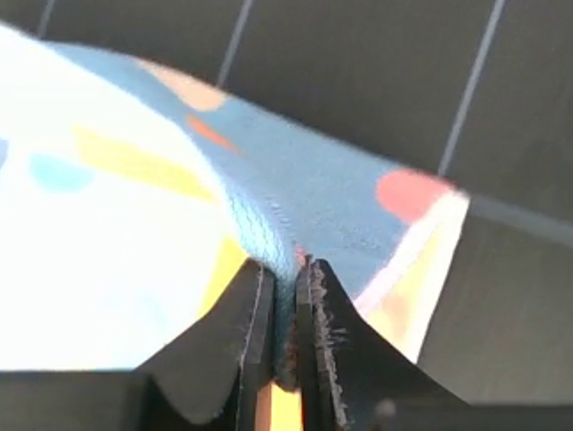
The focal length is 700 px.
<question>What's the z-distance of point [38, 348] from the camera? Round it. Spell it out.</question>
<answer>Thirty-two centimetres.</answer>
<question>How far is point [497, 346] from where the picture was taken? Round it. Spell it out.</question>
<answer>Twenty-eight centimetres.</answer>
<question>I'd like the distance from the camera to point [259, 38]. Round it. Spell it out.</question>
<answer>Thirty-one centimetres.</answer>
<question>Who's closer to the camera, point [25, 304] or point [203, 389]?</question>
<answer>Point [203, 389].</answer>
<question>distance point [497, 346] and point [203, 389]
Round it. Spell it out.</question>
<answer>Twenty-two centimetres.</answer>
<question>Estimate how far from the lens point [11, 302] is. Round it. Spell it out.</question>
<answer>Thirty-two centimetres.</answer>
